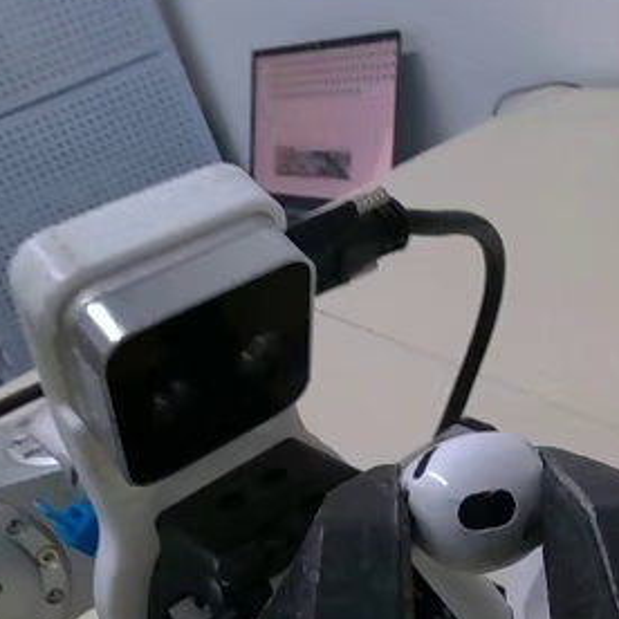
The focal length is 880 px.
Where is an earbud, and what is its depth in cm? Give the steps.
Position in the image: (472, 487)
Endpoints: (472, 433), (472, 570)
Span in the image = 570 - 433 = 137 px
True span ≈ 1.5 cm
Distance from the camera = focal length · true span / span in the image = 880 · 1.5 / 137 = 9.6 cm
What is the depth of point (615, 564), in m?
0.07
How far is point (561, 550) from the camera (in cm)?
8.5
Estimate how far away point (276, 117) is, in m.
1.19
